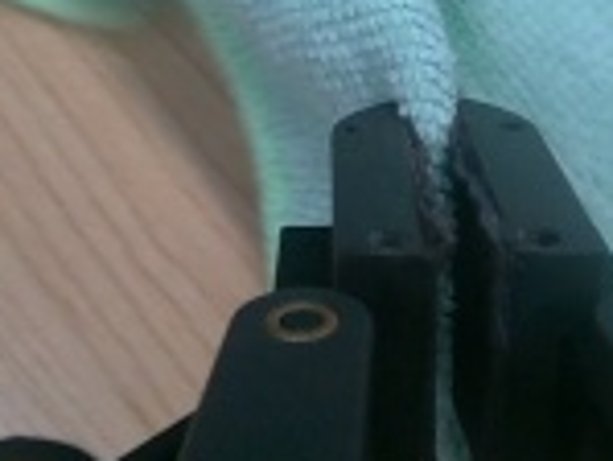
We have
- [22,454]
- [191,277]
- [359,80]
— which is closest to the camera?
[22,454]

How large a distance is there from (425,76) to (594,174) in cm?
3.1

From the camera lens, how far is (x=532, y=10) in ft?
0.490

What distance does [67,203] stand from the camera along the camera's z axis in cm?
16.6

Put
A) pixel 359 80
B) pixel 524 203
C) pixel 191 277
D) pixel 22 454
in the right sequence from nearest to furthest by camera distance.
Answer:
pixel 22 454 → pixel 524 203 → pixel 359 80 → pixel 191 277

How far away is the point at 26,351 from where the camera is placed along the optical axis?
6.22 inches

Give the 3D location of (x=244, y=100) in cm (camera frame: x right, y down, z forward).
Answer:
(-1.0, -2.3, 15.5)

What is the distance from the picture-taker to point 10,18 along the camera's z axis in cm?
18.2

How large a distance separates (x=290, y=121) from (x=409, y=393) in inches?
2.98

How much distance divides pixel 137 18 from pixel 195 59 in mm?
17

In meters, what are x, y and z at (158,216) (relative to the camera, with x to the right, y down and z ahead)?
(-0.026, -0.003, 0.162)

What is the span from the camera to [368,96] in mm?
131

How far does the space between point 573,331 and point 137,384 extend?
0.093 m

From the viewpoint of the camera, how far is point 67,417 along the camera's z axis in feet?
0.502

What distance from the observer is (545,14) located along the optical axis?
149 mm

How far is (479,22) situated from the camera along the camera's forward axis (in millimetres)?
152

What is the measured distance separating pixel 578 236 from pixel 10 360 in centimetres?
11.1

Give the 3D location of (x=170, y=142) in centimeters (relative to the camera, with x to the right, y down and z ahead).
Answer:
(-2.5, -1.7, 16.6)

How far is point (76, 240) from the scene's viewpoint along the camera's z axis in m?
0.163

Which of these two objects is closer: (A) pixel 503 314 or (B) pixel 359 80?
(A) pixel 503 314

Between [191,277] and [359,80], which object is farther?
[191,277]
